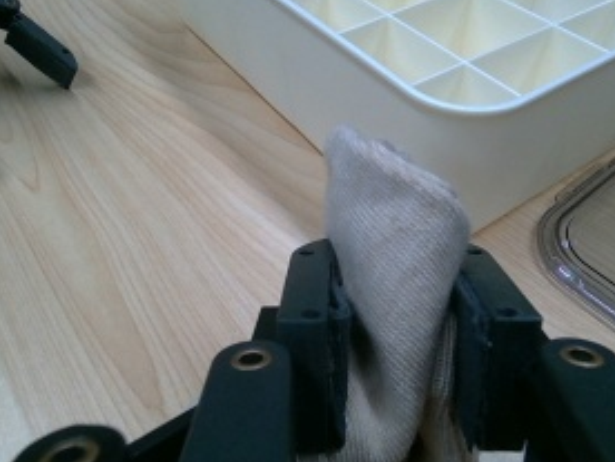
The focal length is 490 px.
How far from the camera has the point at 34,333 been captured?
0.650 feet

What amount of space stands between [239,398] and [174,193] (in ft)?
0.652

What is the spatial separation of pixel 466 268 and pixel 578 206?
0.164 meters

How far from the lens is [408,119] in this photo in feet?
0.552

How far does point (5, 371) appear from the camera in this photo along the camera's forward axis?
0.188 metres

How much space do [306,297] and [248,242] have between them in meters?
0.147

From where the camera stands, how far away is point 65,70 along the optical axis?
30.3 cm

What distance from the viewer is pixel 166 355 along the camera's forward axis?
188mm

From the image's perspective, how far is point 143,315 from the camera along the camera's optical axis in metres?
0.201

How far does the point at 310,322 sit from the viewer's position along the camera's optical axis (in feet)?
0.234

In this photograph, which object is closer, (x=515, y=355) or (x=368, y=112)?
(x=515, y=355)

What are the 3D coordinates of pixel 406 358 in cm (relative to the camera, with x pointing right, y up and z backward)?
(1.7, -2.1, -7.9)

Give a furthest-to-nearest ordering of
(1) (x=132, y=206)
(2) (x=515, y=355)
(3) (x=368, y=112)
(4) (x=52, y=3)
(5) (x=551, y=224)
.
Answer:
(4) (x=52, y=3), (1) (x=132, y=206), (5) (x=551, y=224), (3) (x=368, y=112), (2) (x=515, y=355)

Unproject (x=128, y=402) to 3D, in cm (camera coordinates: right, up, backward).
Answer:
(-6.4, -6.2, -17.7)

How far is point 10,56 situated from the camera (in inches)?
13.57

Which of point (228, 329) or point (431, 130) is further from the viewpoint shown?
point (228, 329)

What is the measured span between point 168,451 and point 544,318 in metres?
0.167

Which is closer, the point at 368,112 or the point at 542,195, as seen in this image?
the point at 368,112

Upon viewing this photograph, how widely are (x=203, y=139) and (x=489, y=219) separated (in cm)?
15.8

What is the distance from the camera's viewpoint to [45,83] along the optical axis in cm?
32.0

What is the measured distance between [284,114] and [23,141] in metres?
0.145

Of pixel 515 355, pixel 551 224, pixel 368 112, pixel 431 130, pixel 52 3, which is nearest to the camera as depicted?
pixel 515 355

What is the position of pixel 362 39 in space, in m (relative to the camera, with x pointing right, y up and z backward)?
(0.029, 0.100, -0.253)
